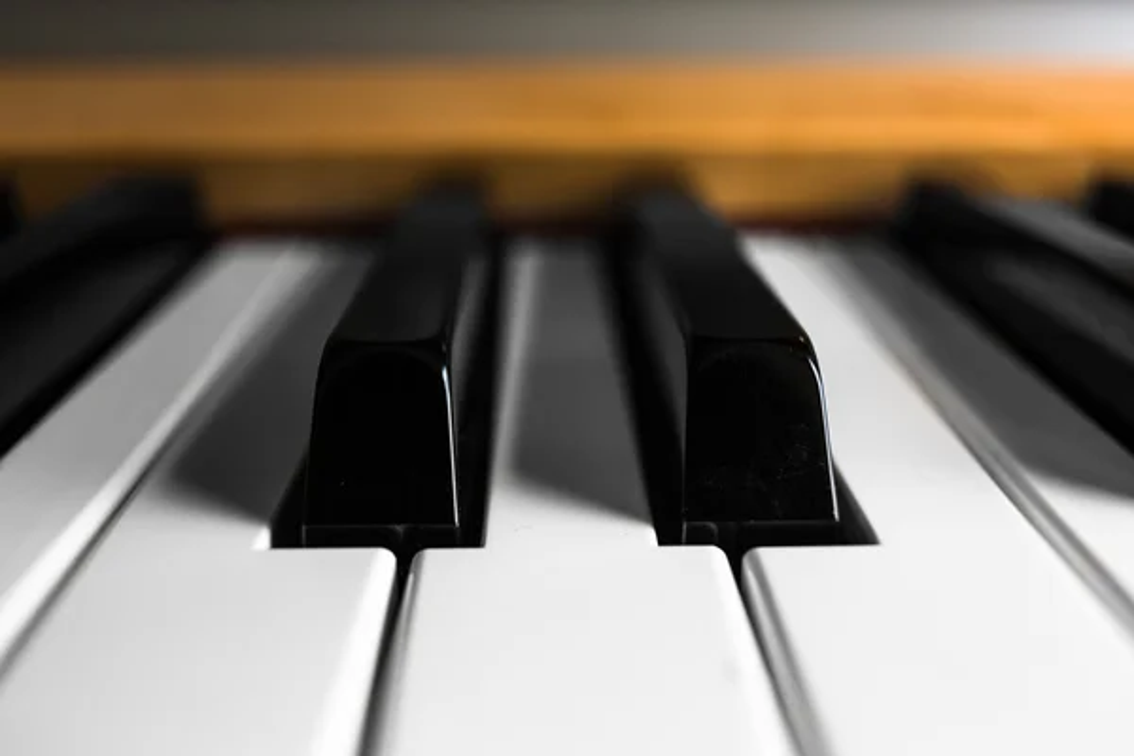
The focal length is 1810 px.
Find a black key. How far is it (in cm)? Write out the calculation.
Location: (719, 384)
Opposite edges: (654, 191), (772, 543)
Span in the image = √((772 - 654)² + (543 - 191)²) = 371 px
Physical span ≈ 3.6 cm
Distance from the camera = focal length · physical span / span in the image = 1810 · 3.6 / 371 = 17.6 cm
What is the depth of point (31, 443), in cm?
18.8
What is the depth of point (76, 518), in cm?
17.2
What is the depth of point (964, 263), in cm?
24.0
